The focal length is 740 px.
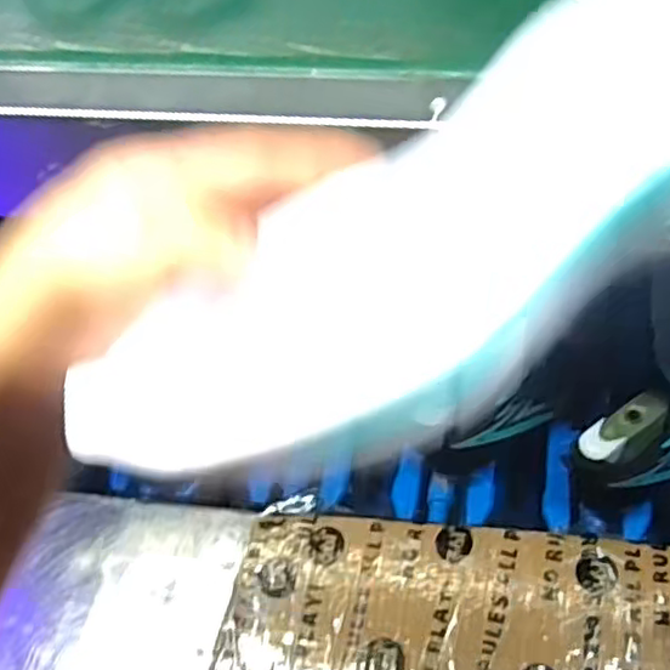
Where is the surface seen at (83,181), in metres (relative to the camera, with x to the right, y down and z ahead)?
(-0.077, -0.049, 0.250)

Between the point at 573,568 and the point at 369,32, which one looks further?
the point at 573,568

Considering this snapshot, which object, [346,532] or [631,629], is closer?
[631,629]

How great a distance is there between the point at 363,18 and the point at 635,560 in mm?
444

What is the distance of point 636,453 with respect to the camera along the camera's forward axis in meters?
0.582

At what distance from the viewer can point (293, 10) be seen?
1.444 ft

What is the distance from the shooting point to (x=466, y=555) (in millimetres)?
591

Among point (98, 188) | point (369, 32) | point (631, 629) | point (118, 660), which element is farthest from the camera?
point (118, 660)

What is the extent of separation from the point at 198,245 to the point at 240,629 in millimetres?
432

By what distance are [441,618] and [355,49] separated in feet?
1.359

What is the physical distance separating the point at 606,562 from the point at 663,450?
105 mm

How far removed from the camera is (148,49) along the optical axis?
43.7 centimetres

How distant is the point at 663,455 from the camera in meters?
0.588

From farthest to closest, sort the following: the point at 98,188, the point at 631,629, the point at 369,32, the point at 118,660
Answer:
1. the point at 118,660
2. the point at 631,629
3. the point at 369,32
4. the point at 98,188

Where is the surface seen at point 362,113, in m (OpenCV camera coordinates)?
(0.017, -0.110, 0.372)

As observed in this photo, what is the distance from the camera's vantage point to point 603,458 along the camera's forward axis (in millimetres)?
568

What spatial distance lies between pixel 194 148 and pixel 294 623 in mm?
435

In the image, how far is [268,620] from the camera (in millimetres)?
592

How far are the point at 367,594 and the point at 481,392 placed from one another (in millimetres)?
423

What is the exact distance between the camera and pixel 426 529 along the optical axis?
2.003ft

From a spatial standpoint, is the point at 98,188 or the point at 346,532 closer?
the point at 98,188

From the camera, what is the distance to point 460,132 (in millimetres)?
252

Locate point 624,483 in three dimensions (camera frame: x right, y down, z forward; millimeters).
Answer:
(244, 124, 586)
